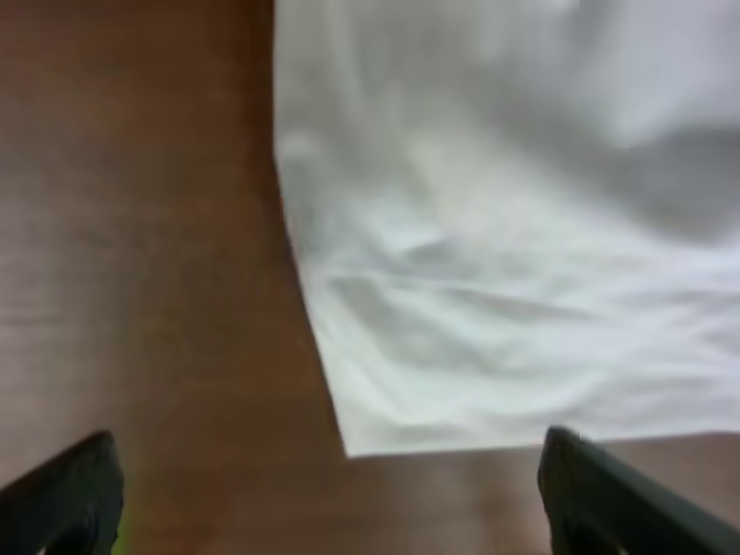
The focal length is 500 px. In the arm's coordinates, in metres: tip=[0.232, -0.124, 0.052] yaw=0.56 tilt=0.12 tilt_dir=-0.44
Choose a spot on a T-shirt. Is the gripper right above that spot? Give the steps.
T-shirt: at (534, 232)
Where the gripper would land: (319, 282)
Error right in the image ≈ 0.061 m
Error up in the image ≈ 0.016 m
Image right, in the arm's axes = (cos(yaw), sin(yaw)) = (cos(0.56), sin(0.56)) = (0.847, 0.531)
Image up, in the arm's axes = (-sin(yaw), cos(yaw)) = (-0.531, 0.847)
Move = error right × image right + error up × image up = 0.061 × (0.847, 0.531) + 0.016 × (-0.531, 0.847) = (0.043, 0.046) m
Target = tip + move = (0.232, -0.124) + (0.043, 0.046) = (0.275, -0.078) m
Distance to move = √(0.043² + 0.046²) = 0.063 m
Lined up (within 0.02 m)? 0.063 ≥ 0.02, so no
